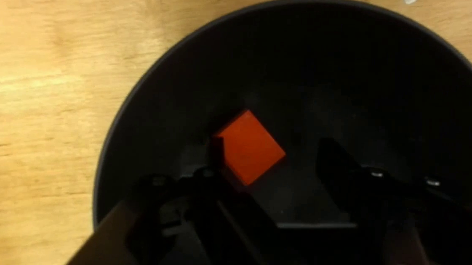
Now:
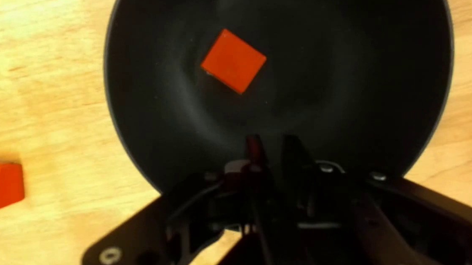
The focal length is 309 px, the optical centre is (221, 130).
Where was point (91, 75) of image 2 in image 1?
[83, 162]
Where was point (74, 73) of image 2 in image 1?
[64, 157]
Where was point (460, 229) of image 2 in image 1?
on the gripper
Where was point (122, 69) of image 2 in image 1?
[118, 177]
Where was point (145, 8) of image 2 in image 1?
[156, 108]
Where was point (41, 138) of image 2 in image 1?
[11, 227]
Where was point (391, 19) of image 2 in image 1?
[440, 146]
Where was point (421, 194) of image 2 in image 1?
on the gripper
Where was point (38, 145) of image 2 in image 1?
[5, 235]
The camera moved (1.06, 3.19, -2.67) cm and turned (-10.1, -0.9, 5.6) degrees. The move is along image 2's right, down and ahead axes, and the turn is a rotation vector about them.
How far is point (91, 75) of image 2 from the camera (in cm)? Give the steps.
Same point in image 1: (83, 162)
Lens distortion: small
Without the rotation = (83, 162) rotated by (10.1, 0.9, -5.6) degrees = (91, 120)
Shift in y = 120 − 75 = 45 px
Pixels from centre = 120 − 130 = -10 px
Depth = (focal length × move down − pixels from centre × move ahead) / shift = (309 × 3.19 − (-10) × (-2.67)) / 45 = (985.71 − 26.7) / 45 = 959.01 / 45 = 21.3 cm
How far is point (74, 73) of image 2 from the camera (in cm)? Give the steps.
Same point in image 1: (64, 157)
Lens distortion: small
Without the rotation = (64, 157) rotated by (10.1, 0.9, -5.6) degrees = (71, 117)
Shift in y = 117 − 73 = 44 px
Pixels from centre = 117 − 130 = -13 px
Depth = (focal length × move down − pixels from centre × move ahead) / shift = (309 × 3.19 − (-13) × (-2.67)) / 44 = (985.71 − 34.71) / 44 = 951 / 44 = 21.6 cm
